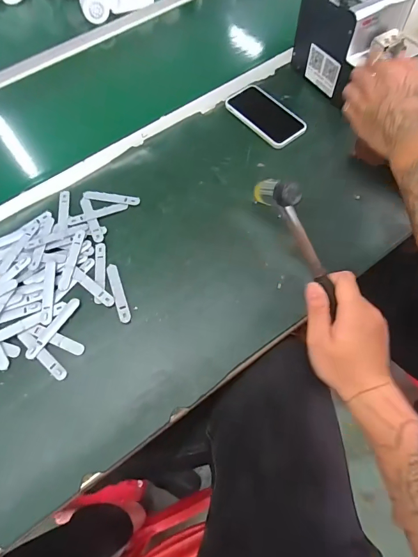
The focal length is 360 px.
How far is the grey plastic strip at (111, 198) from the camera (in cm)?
57.8
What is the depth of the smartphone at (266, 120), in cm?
63.8
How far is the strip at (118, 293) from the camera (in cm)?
50.4
